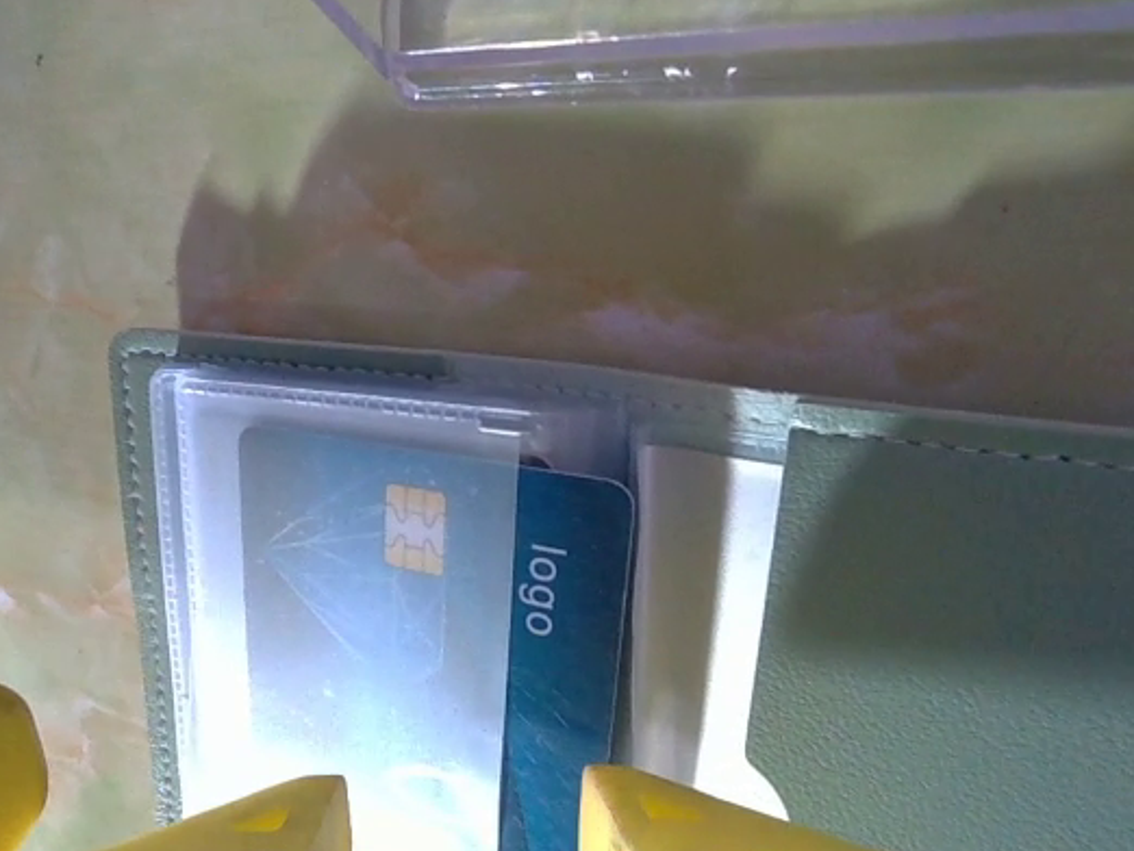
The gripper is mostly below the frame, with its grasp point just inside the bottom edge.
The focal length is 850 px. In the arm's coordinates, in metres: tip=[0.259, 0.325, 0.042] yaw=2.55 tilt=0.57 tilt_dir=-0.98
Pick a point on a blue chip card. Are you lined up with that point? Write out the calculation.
Blue chip card: pixel (366, 589)
Going straight down, the gripper lands at: (530, 744)
Gap right in the image ≈ -0.024 m
Gap up in the image ≈ 0.018 m
Image right, in the arm's axes = (cos(yaw), sin(yaw)) = (cos(2.55), sin(2.55)) = (-0.830, 0.558)
Image up, in the arm's axes = (-sin(yaw), cos(yaw)) = (-0.558, -0.830)
Move = gap right × image right + gap up × image up = -0.024 × (-0.830, 0.558) + 0.018 × (-0.558, -0.830) = (0.010, -0.028) m
Goal = tip + move = (0.259, 0.325) + (0.010, -0.028) = (0.269, 0.297) m
Distance to move = √(0.010² + (-0.028)²) = 0.030 m
Lined up (within 0.02 m)? 0.030 ≥ 0.02, so no
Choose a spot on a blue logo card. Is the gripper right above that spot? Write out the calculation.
Blue logo card: pixel (570, 676)
Going straight down, the gripper lands at: (530, 744)
Gap right in the image ≈ 0.005 m
Gap up in the image ≈ 0.011 m
Image right, in the arm's axes = (cos(yaw), sin(yaw)) = (cos(2.55), sin(2.55)) = (-0.830, 0.558)
Image up, in the arm's axes = (-sin(yaw), cos(yaw)) = (-0.558, -0.830)
Move = gap right × image right + gap up × image up = 0.005 × (-0.830, 0.558) + 0.011 × (-0.558, -0.830) = (-0.010, -0.006) m
Goal = tip + move = (0.259, 0.325) + (-0.010, -0.006) = (0.249, 0.319) m
Distance to move = √((-0.010)² + (-0.006)²) = 0.012 m
Lined up (within 0.02 m)? 0.012 < 0.02, so yes
